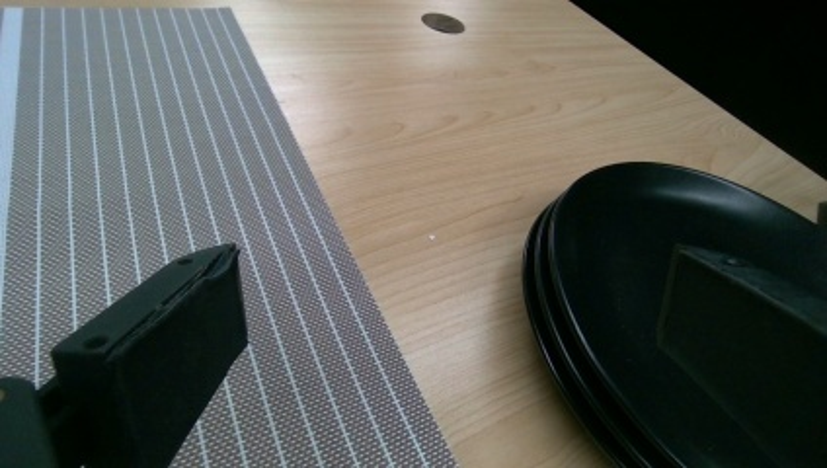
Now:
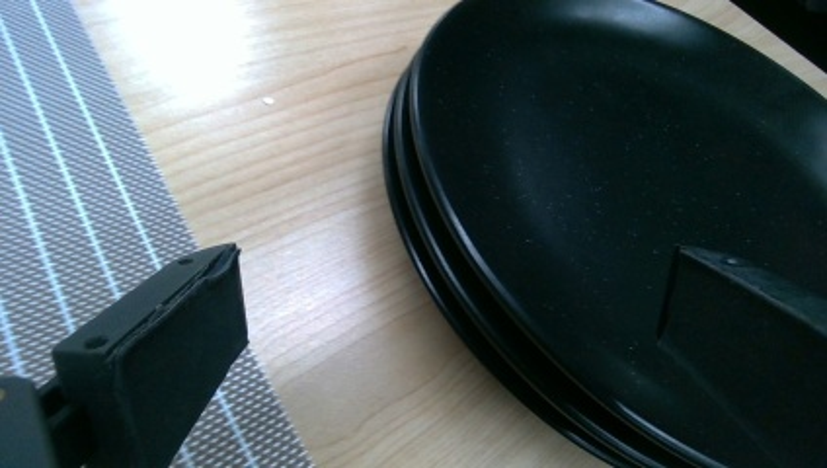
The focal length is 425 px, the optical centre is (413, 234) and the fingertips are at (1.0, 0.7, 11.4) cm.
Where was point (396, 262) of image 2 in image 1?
[524, 365]
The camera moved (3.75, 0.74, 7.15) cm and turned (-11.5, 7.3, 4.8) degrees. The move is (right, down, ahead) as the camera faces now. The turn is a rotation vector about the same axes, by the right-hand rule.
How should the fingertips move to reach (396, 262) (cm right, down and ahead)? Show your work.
Match in image 1: (524, 365)
Lens distortion: small
Corrected for the turn = (524, 365) rotated by (11.5, -7.3, -4.8) degrees = (471, 267)
Shift in x = 471 − 396 = 75 px
Pixels from centre = 471 − 413 = 58 px
Depth = (focal length × move right − pixels from centre × move ahead) ÷ shift = (425 × 3.75 − 58 × 7.15) ÷ 75 = (1593.75 − 414.7) ÷ 75 = 1179.05 ÷ 75 = 15.7 cm
Right of the camera = (x − centre x) × depth ÷ focal length = (396 − 413) × 15.7 ÷ 425 = -0.6 cm
Down from the camera = (y − centre y) × depth ÷ focal length = (262 − 234) × 15.7 ÷ 425 = 1.0 cm
From the fingertips = (right, down, depth) − fingertips = (-0.6, 1.0, 15.7) − (1.0, 0.7, 11.4) = (-1.6, 0.3, 4.3) cm
Between the fingers? no
